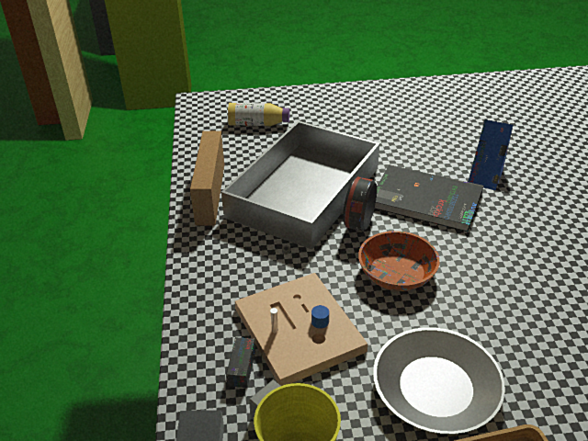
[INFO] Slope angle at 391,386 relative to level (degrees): 30°
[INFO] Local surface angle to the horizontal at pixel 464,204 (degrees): 0°
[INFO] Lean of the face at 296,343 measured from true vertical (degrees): 90°
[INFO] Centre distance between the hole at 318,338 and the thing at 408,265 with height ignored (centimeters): 19 cm
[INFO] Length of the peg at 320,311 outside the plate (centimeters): 2 cm
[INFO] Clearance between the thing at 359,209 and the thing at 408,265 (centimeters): 3 cm
